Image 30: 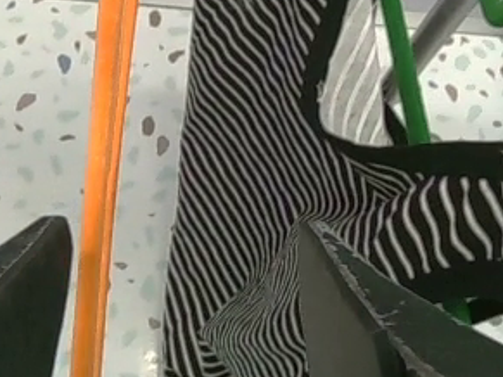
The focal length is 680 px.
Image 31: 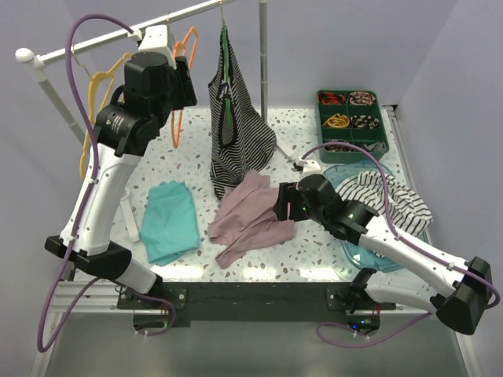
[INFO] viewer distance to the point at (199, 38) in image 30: 445 millimeters
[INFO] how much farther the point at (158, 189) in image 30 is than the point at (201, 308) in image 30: 134 millimeters
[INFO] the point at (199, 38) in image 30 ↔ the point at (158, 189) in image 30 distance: 201 millimeters
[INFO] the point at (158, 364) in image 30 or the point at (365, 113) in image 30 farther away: the point at (158, 364) in image 30
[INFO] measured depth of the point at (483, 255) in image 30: 205 millimeters
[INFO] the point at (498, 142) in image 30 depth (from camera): 197 millimeters
